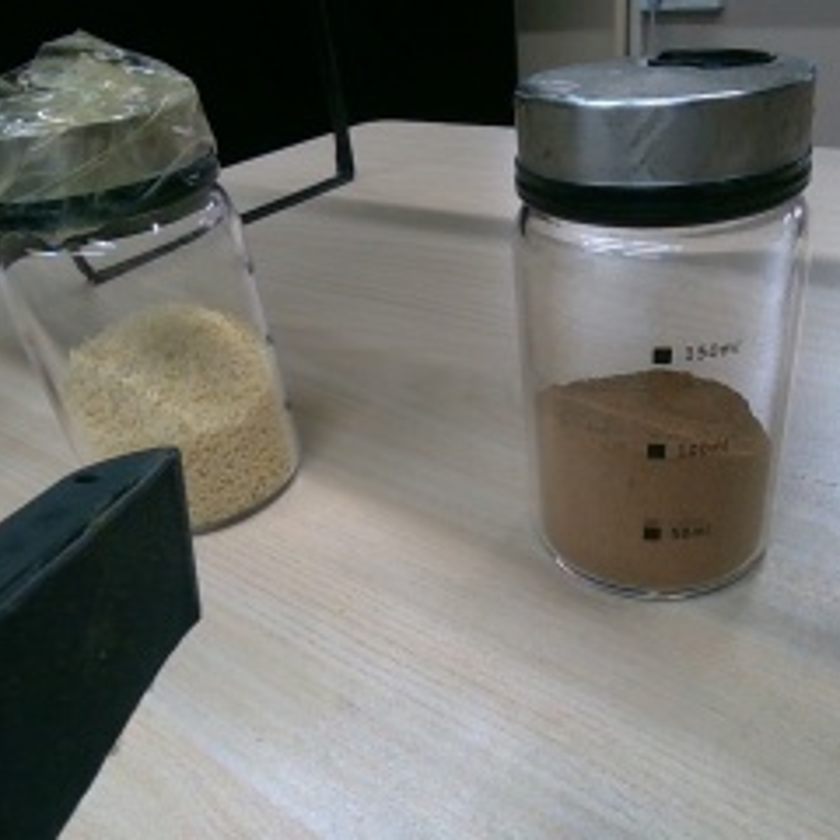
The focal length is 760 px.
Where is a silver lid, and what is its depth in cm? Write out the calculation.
Position in the image: (684, 117)
Edges: (520, 126), (810, 110)
Size in the image = √((810 - 520)² + (126 - 110)²) = 290 px
Real size ≈ 4.9 cm
Distance = focal length · real size / size in the image = 760 · 4.9 / 290 = 12.8 cm
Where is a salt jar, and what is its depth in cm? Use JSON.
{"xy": [82, 145], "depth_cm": 15.7}
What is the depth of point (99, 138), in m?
0.16
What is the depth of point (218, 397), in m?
0.20
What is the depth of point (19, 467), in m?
0.25
